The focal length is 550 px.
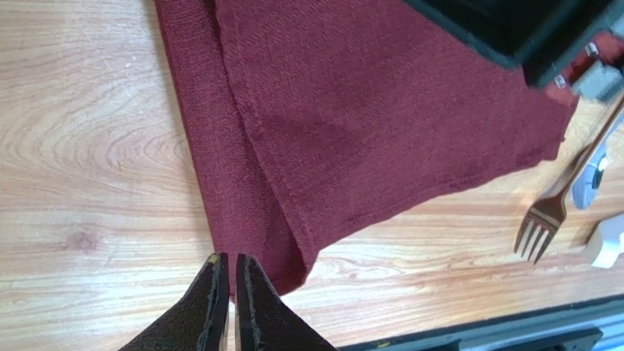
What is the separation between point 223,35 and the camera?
0.22 metres

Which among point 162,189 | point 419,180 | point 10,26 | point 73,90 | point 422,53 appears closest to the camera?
point 10,26

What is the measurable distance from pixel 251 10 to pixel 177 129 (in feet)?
0.19

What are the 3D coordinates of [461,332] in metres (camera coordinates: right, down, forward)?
(0.132, 0.141, 0.505)

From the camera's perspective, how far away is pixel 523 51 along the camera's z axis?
150 mm

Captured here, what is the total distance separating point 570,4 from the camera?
141mm

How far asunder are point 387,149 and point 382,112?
25mm

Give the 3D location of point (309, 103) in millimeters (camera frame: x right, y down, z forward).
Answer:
(-2, -33, 261)

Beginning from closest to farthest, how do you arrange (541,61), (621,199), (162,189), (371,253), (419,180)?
(541,61), (162,189), (419,180), (371,253), (621,199)

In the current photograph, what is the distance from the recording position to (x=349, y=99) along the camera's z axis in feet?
0.90

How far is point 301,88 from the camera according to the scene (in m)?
0.25

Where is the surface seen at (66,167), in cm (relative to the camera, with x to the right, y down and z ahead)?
(-10.2, -0.3, 21.6)

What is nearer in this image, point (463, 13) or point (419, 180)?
point (463, 13)

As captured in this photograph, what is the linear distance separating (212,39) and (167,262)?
0.12 meters

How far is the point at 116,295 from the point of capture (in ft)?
0.89

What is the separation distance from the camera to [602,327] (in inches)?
26.86

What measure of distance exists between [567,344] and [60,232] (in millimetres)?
581

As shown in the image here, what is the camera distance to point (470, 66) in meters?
0.30

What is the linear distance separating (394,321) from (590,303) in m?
0.30

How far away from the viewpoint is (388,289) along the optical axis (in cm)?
39.9

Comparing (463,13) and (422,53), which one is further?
(422,53)

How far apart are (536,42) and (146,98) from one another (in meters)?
0.14

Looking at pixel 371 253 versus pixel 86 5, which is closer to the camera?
pixel 86 5
